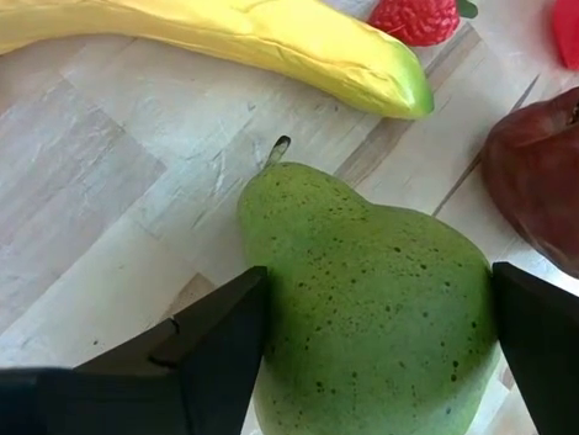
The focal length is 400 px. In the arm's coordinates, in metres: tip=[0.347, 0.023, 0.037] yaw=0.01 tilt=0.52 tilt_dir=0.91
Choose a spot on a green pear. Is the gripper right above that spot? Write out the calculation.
Green pear: pixel (371, 313)
Spot straight below the gripper: (388, 288)
Offset right in the image ≈ -0.013 m
Offset up in the image ≈ -0.003 m
Image right, in the arm's axes = (cos(yaw), sin(yaw)) = (cos(0.01), sin(0.01)) = (1.000, 0.010)
Image up, in the arm's axes = (-sin(yaw), cos(yaw)) = (-0.010, 1.000)
Move = offset right × image right + offset up × image up = -0.013 × (1.000, 0.010) + (-0.003) × (-0.010, 1.000) = (-0.013, -0.003) m
New position = tip + move = (0.347, 0.023) + (-0.013, -0.003) = (0.334, 0.020) m
Length of the move = √((-0.013)² + (-0.003)²) = 0.013 m
Lined up (within 0.02 m)? 0.013 < 0.02, so yes
